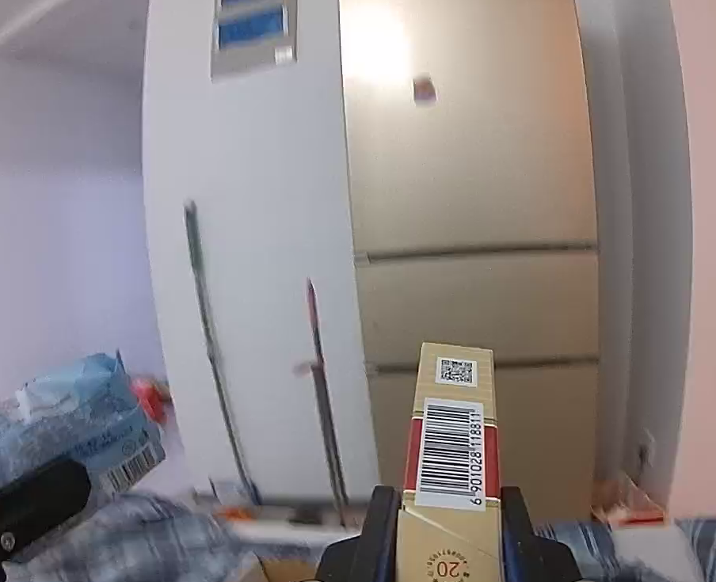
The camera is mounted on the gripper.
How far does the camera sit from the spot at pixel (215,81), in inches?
63.9 in
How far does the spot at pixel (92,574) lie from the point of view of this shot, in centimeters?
34.8 cm
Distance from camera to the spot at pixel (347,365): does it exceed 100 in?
nope
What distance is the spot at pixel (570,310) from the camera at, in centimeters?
96.1 cm
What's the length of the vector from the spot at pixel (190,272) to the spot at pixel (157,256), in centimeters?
17.1 cm
